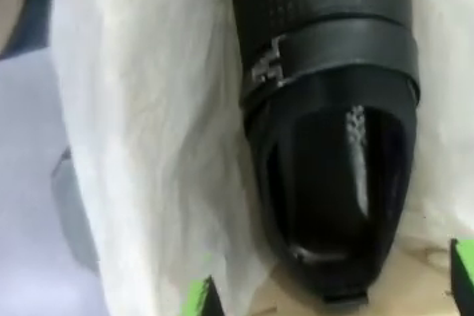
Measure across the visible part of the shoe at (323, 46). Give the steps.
Real span: about 7.7 cm
Edge pixels: (239, 53), (414, 40)
Apparent span = sqrt((414 - 239)^2 + (53 - 40)^2) = 175 px
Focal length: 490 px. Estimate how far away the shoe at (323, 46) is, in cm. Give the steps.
Distance = focal length * real span / apparent span = 490 * 7.7 / 175 = 21.6 cm
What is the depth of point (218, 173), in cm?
23.0
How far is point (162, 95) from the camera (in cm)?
19.0
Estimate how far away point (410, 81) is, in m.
0.203
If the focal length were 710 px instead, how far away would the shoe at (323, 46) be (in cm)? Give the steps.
Distance = focal length * real span / apparent span = 710 * 7.7 / 175 = 31.2 cm
